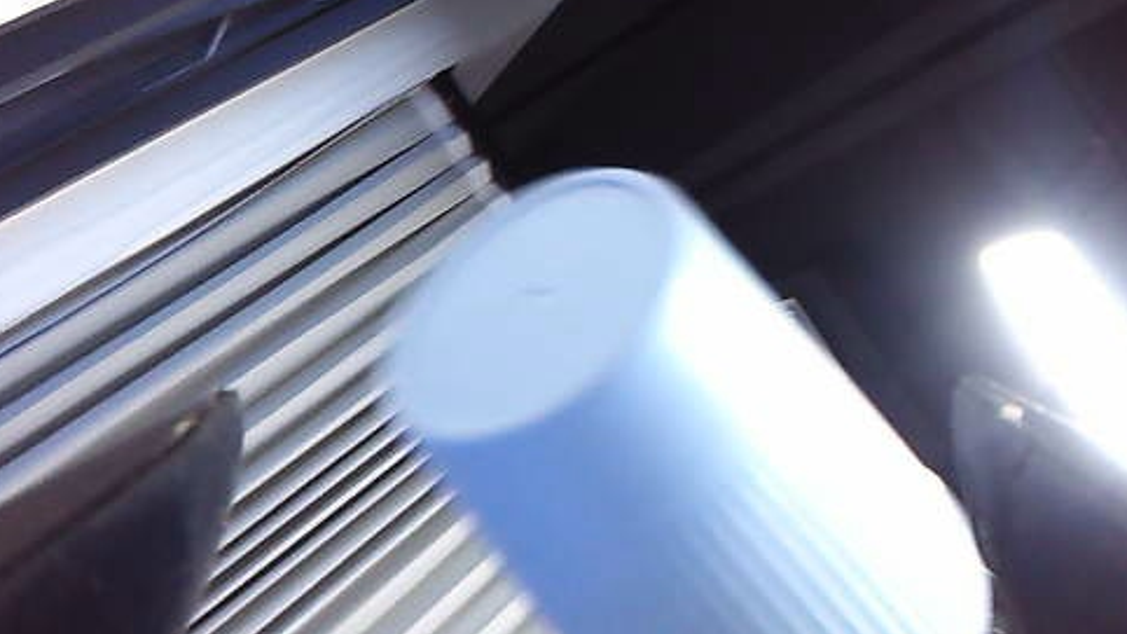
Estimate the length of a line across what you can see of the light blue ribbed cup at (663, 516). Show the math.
Real size ≈ 5.5 cm
Opposite edges: (540, 608), (847, 382)
Apparent size = sqrt((847 - 540)^2 + (608 - 382)^2) = 381 px
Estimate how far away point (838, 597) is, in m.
0.14
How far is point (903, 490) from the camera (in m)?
0.15
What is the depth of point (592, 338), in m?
0.14
